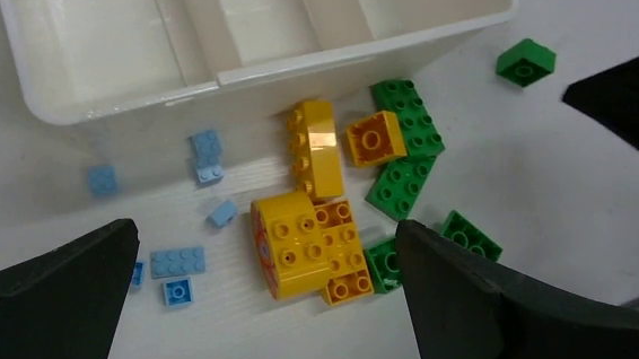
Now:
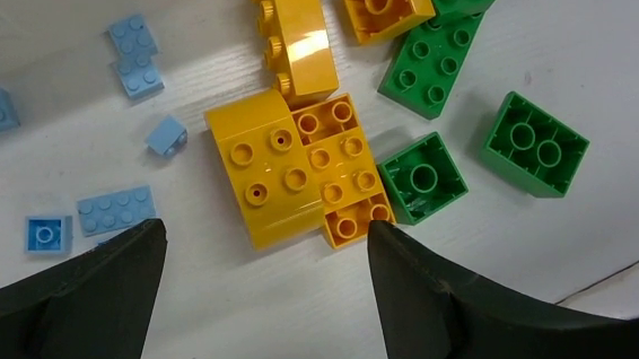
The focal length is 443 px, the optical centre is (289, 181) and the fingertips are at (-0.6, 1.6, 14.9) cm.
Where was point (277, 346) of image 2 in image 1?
out of view
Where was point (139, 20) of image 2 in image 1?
[213, 134]
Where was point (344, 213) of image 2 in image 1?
[339, 281]
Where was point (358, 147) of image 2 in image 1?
[352, 236]
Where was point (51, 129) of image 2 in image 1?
[140, 198]
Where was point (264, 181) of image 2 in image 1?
[294, 250]
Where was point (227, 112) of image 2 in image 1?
[274, 202]
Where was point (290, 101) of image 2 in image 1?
[312, 199]
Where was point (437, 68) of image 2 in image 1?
[405, 188]
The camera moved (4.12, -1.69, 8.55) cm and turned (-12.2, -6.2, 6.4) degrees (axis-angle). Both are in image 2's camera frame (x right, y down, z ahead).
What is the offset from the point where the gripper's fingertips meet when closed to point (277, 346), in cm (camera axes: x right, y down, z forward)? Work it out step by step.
Same point in image 1: out of view, so can't triangulate
Depth: about 20.7 cm
Right of the camera = (x - centre x) * depth / focal length = (277 - 289) * 20.7 / 443 = -0.6 cm
Down from the camera = (y - centre y) * depth / focal length = (346 - 181) * 20.7 / 443 = 7.7 cm
Offset = (right, down, depth) - fingertips = (-0.6, 7.7, 20.7) - (-0.6, 1.6, 14.9) = (0.0, 6.1, 5.8) cm
Would closing now pinch that exact spot? no
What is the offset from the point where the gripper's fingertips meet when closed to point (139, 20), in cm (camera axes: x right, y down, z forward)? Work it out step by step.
Same point in image 1: (213, 134)
Lens distortion: small
Without the rotation = (213, 134) rotated by (12.2, 6.2, -6.4) degrees = (249, 43)
Shift in x = 249 - 139 = 110 px
Pixels from centre = 249 - 289 = -40 px
Depth = (focal length * move right - pixels from centre * move ahead) / shift = (443 * 4.12 - (-40) * 8.55) / 110 = (1825.16 - (-342)) / 110 = 2167.16 / 110 = 19.7 cm
Right of the camera = (x - centre x) * depth / focal length = (139 - 289) * 19.7 / 443 = -6.7 cm
Down from the camera = (y - centre y) * depth / focal length = (20 - 181) * 19.7 / 443 = -7.2 cm
Offset = (right, down, depth) - fingertips = (-6.7, -7.2, 19.7) - (-0.6, 1.6, 14.9) = (-6.1, -8.8, 4.8) cm
Would closing now pinch that exact spot? no
